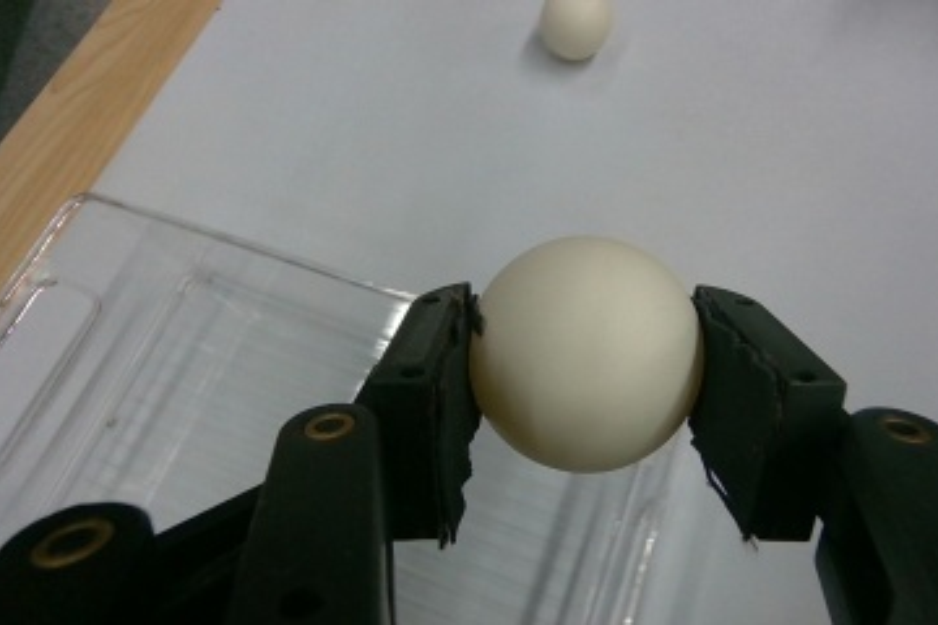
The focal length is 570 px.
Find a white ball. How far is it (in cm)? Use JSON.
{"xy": [577, 45], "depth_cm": 31.0}
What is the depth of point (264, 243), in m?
0.295
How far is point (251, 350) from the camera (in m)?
0.278
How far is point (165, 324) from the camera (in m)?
0.284
